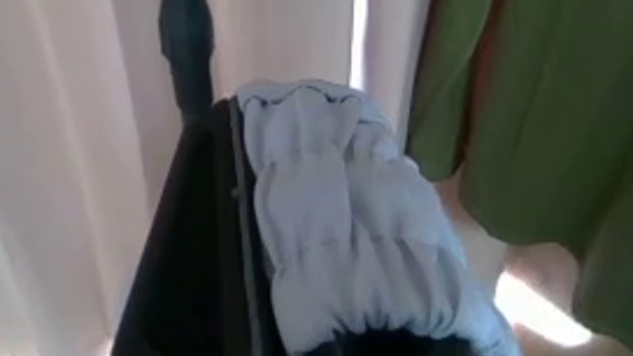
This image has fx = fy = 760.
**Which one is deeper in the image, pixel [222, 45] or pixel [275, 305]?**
Of the two, pixel [275, 305] and pixel [222, 45], the farther is pixel [222, 45].

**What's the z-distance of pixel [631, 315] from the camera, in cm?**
From where the picture was taken, pixel [631, 315] is about 77.6 centimeters away.

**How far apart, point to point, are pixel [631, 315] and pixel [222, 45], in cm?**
The estimated distance from pixel [222, 45] to pixel [631, 315] is 47.1 centimeters.

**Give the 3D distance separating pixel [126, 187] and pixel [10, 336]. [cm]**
The distance separating pixel [126, 187] and pixel [10, 336] is roughly 37.8 centimeters.

